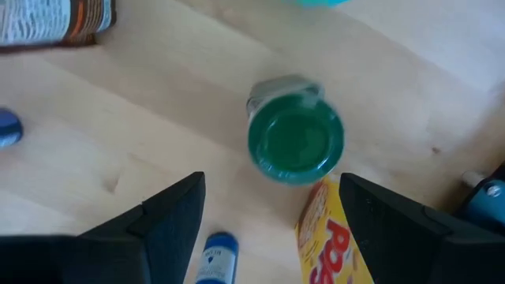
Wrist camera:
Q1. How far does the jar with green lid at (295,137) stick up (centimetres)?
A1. 10.9

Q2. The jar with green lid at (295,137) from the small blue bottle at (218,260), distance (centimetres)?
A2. 15.9

